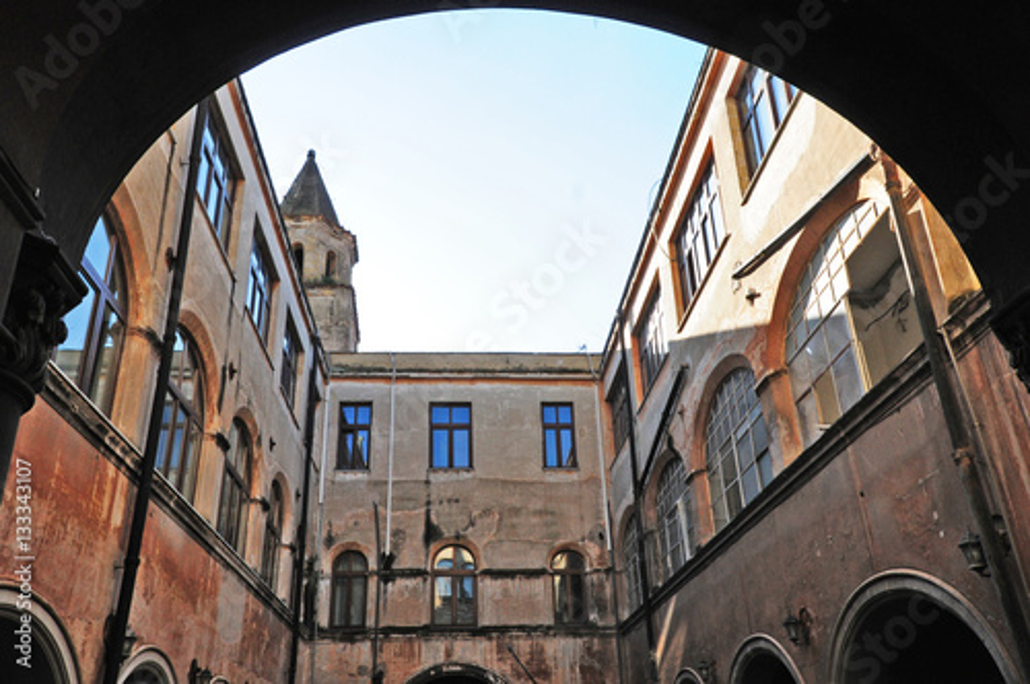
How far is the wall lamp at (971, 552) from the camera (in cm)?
631.6
